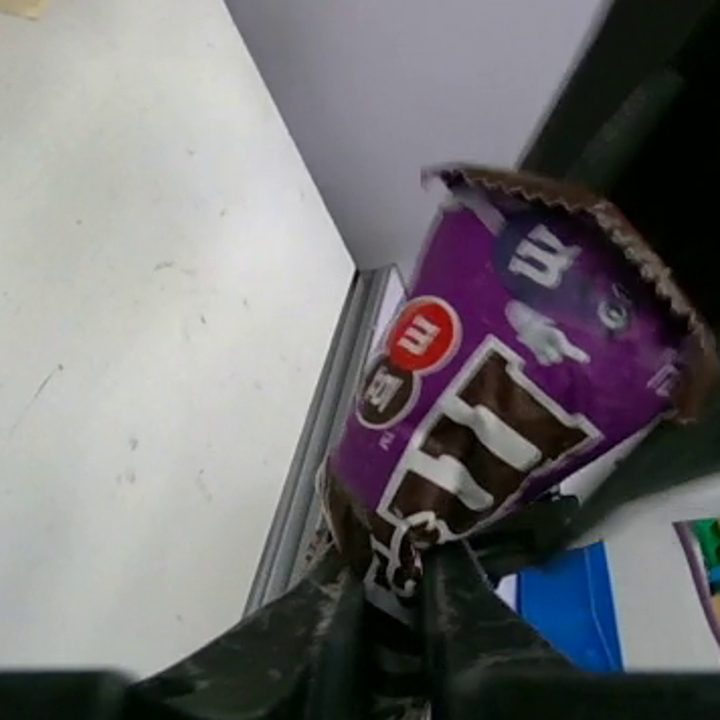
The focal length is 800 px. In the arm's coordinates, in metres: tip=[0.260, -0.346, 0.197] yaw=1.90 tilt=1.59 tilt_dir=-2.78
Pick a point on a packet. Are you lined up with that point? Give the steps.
Packet: pixel (547, 338)
Going straight down, the gripper lands at: (401, 542)
Offset right in the image: about -0.035 m (measured in the arm's xy plane; from this camera angle, the point appears right of the landing spot)
Offset up in the image: about 0.002 m
Image right, in the arm's axes = (cos(yaw), sin(yaw)) = (cos(1.90), sin(1.90)) = (-0.323, 0.946)
Image up, in the arm's axes = (-sin(yaw), cos(yaw)) = (-0.946, -0.323)
Move = offset right * image right + offset up * image up = -0.035 * (-0.323, 0.946) + 0.002 * (-0.946, -0.323) = (0.009, -0.034) m
New position = tip + move = (0.260, -0.346) + (0.009, -0.034) = (0.269, -0.380) m
Length of the move = sqrt(0.009^2 + (-0.034)^2) = 0.035 m
Lined up (within 0.02 m)? 0.035 >= 0.02, so no
